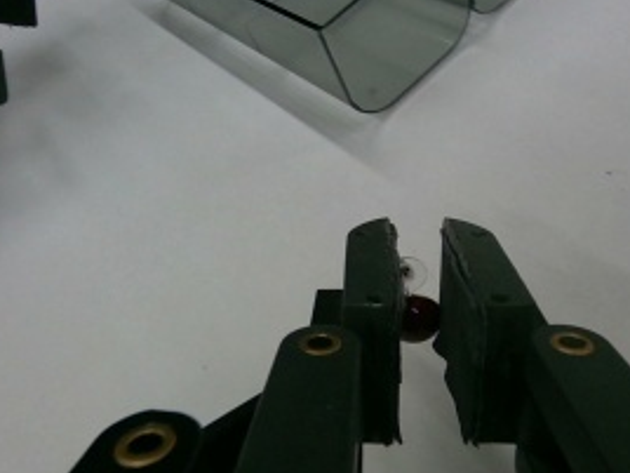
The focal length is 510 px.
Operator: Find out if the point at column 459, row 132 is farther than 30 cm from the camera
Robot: No
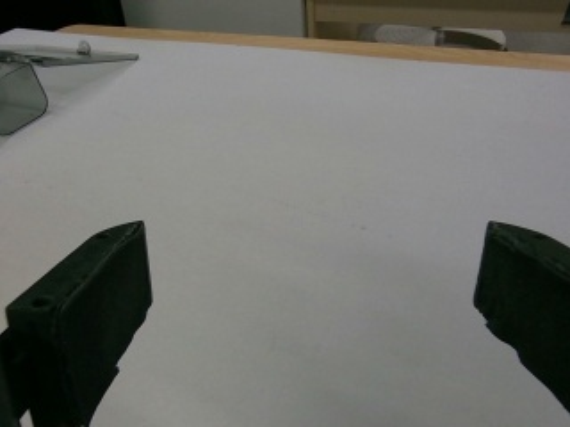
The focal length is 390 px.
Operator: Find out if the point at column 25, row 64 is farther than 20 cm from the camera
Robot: Yes
